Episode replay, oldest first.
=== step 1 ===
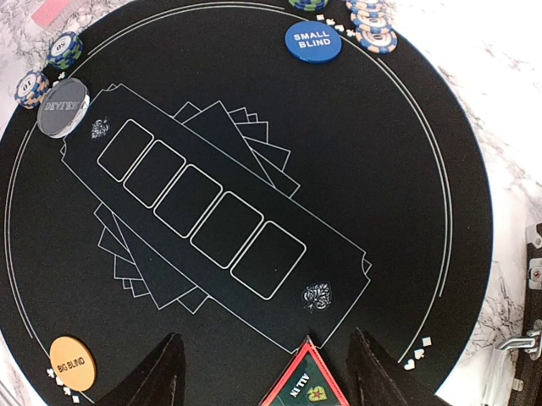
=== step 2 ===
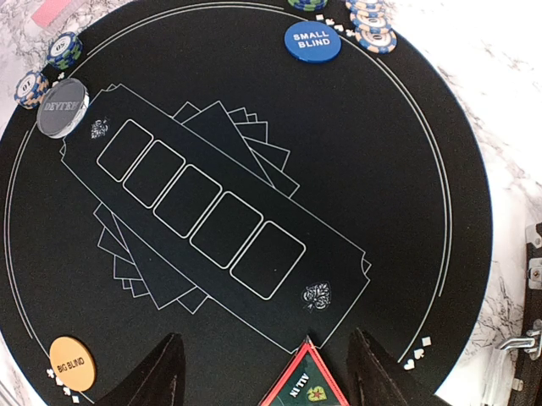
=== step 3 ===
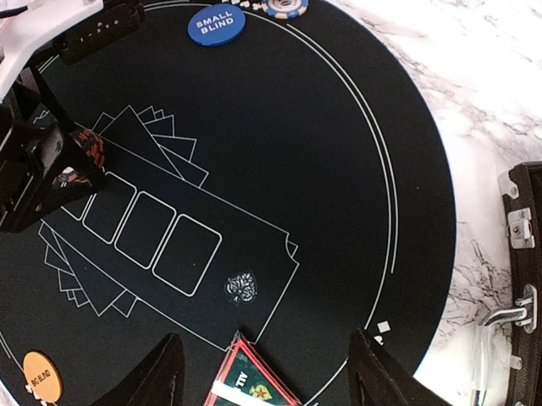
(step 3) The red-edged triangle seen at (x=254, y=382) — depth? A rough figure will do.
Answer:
I'd say 6 inches.
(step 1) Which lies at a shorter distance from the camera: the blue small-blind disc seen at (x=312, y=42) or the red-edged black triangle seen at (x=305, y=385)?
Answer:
Going with the red-edged black triangle.
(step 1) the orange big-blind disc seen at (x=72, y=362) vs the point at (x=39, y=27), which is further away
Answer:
The point at (x=39, y=27) is further away.
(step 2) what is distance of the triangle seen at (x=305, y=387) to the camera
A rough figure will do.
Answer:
Looks like 7 inches.
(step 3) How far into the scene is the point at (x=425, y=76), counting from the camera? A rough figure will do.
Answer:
It's roughly 8 inches from the lens.
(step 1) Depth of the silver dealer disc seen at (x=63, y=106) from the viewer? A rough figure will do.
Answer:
Roughly 9 inches from the viewpoint.
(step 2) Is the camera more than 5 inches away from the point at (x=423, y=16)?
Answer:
Yes
